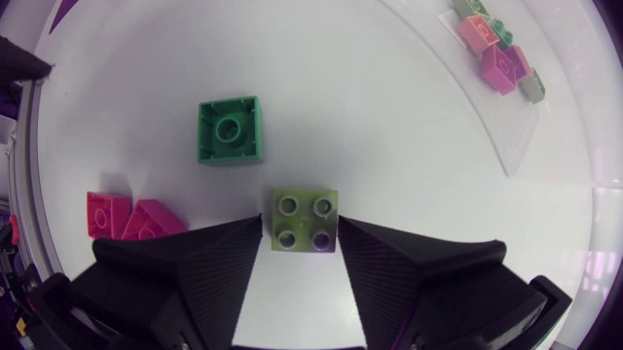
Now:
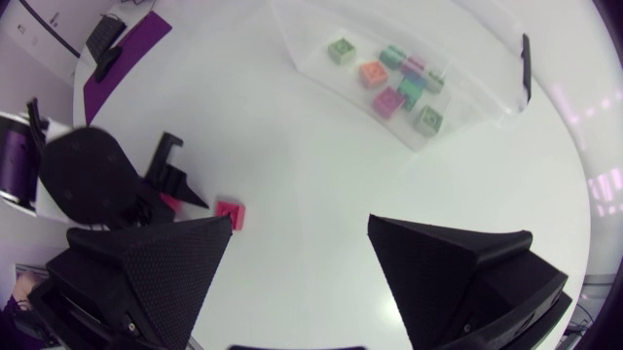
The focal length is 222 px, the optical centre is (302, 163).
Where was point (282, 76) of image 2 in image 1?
out of view
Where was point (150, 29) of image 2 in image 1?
out of view
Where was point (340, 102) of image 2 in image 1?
[425, 53]
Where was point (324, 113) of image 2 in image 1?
[399, 59]
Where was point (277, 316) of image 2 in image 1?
out of view
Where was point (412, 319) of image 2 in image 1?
on the gripper
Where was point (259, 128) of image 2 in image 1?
[267, 47]
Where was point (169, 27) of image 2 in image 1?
out of view
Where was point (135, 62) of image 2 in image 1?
out of view
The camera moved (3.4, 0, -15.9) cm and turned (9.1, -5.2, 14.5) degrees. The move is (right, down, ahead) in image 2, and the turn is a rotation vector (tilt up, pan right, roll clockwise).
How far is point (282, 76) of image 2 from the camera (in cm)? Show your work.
Match in image 1: out of view, so can't triangulate
Depth ≈ 32.3 cm
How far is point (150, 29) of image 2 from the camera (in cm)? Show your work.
Match in image 1: out of view, so can't triangulate
Depth ≈ 43.0 cm
